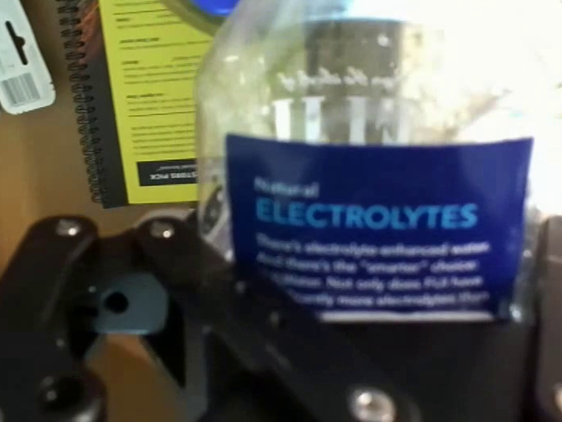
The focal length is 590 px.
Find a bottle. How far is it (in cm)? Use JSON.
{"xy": [367, 143], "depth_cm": 9.4}
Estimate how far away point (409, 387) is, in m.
0.08
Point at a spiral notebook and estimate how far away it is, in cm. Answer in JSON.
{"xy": [135, 51], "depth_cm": 40.9}
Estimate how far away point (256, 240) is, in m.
0.10
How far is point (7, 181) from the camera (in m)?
0.49
